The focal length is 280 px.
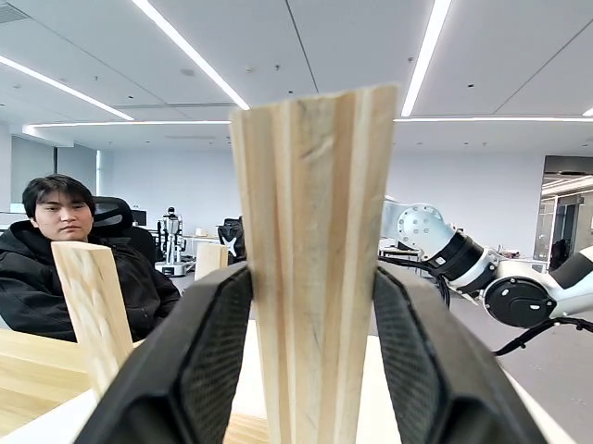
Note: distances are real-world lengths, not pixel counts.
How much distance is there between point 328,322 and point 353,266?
0.02 meters

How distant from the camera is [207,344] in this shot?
6.2cm

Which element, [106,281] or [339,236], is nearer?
[339,236]

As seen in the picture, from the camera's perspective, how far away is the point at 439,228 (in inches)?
13.41

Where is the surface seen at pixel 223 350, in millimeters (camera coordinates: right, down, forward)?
(-21, 27, 71)

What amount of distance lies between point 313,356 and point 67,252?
210 millimetres

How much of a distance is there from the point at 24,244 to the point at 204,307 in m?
1.20

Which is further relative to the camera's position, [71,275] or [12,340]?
[12,340]

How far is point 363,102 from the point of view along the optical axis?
7.1 cm

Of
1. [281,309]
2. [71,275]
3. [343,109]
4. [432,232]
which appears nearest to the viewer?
[343,109]

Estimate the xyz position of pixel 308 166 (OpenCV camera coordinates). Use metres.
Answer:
(0.000, -0.022, 0.076)

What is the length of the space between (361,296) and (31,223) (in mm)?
1228

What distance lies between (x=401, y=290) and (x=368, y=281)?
1.7 cm

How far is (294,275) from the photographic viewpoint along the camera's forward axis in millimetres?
90

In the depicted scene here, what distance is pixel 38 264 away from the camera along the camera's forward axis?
861mm

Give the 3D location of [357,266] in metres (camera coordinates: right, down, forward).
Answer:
(0.016, 0.007, 0.088)

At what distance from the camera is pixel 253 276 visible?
3.68 inches

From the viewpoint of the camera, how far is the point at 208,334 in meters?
0.06

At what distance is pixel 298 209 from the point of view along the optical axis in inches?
3.21

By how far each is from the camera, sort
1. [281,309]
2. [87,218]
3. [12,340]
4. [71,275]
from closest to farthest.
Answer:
[281,309], [71,275], [12,340], [87,218]

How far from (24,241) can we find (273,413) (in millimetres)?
1175

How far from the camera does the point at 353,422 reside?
0.377ft

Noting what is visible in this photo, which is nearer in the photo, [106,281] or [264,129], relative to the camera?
[264,129]
